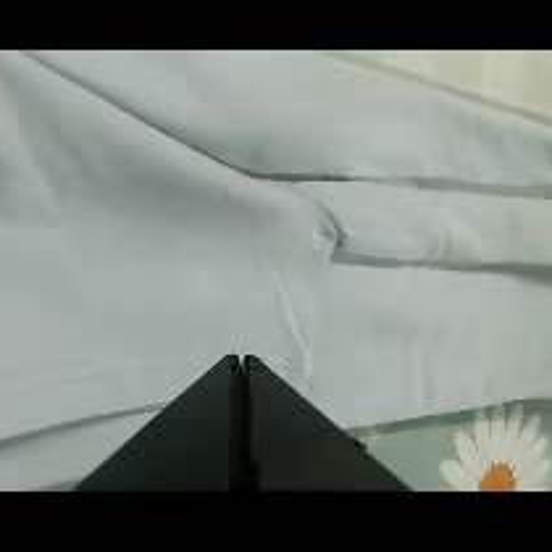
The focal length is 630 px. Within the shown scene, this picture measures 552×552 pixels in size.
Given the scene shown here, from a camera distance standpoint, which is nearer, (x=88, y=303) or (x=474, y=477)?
(x=88, y=303)

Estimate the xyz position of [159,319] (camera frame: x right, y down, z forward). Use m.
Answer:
(-0.048, 0.018, 0.259)

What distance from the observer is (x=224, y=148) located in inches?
10.72

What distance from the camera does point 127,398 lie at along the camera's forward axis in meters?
0.25

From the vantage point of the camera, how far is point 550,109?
1.336 ft

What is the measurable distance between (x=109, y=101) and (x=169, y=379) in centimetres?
11.5

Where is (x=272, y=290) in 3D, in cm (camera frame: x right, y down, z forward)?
(-0.2, 0.7, 29.1)

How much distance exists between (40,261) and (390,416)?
201 millimetres

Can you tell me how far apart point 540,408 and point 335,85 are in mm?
257

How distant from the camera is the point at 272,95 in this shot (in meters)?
0.28

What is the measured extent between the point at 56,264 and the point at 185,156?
69 millimetres

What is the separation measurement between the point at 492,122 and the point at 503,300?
0.352 feet

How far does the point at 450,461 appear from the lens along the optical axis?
37.1cm

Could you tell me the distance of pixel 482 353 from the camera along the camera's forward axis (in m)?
0.38

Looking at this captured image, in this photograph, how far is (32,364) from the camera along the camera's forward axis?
22.9 cm

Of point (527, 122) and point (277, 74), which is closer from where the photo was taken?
point (277, 74)

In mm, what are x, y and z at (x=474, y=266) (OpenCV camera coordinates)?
(116, -5, 374)

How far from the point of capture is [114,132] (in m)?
0.24

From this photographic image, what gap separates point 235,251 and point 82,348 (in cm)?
7.8

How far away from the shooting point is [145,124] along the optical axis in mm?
251
